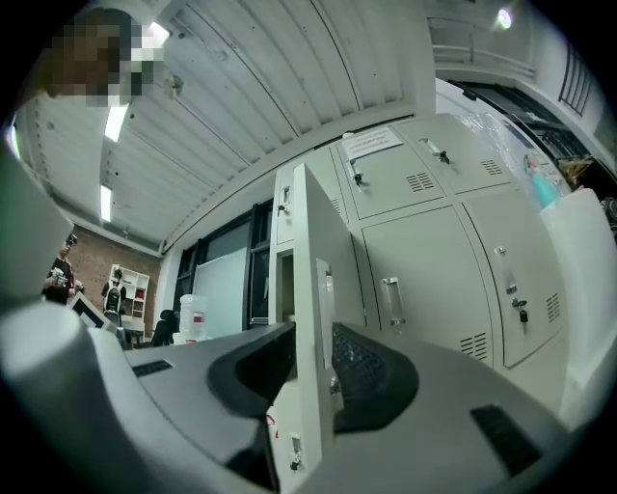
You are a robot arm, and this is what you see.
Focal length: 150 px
Q: Does the point at (305, 152) fall at a range of less than 3 m from the camera? Answer in JSON.
A: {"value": true}
Q: Which is closer to where the photo was taken from, the point at (345, 138) or the point at (263, 314)? Answer in JSON.
A: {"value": "point at (345, 138)"}
Q: the point at (266, 152) further from lens than the point at (424, 287)
Answer in JSON.
A: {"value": true}
Q: The point at (273, 185) — depth (metres)? Answer in JSON.
A: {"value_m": 1.70}
Q: Give me the range from the camera to the point at (274, 248). I need it in metres. Answer in JSON.
A: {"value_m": 0.51}
Q: What's the as-the-crow-flies distance from the point at (424, 287) to the point at (305, 152) (metres)? Answer in JSON.
A: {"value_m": 1.63}
